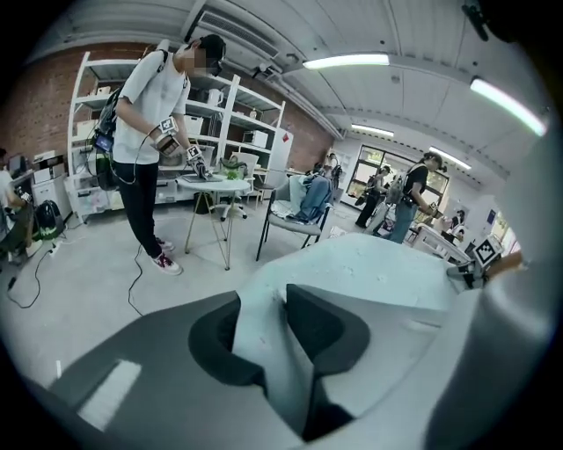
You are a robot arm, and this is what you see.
Query: What depth does the camera see the point at (268,131) at?
Result: 7.3 ft
Query: How far back from the lens is the point at (341,107)?
Result: 9.3 ft
Query: How much distance separates the camera from the point at (266,100)?
Result: 5.7 ft
